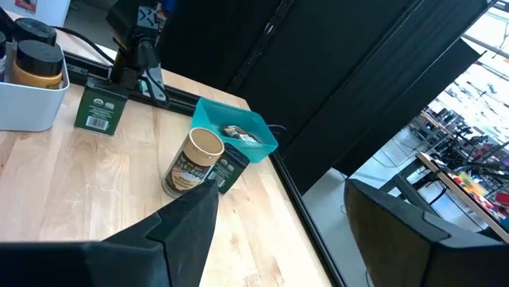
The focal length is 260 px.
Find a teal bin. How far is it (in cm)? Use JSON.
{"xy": [216, 115], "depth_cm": 62.2}
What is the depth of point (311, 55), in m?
1.310
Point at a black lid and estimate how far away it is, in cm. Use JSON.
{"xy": [40, 57], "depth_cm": 30.5}
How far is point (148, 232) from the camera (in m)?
0.062
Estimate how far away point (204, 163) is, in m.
0.376
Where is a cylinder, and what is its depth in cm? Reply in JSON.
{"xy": [202, 147], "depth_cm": 39.1}
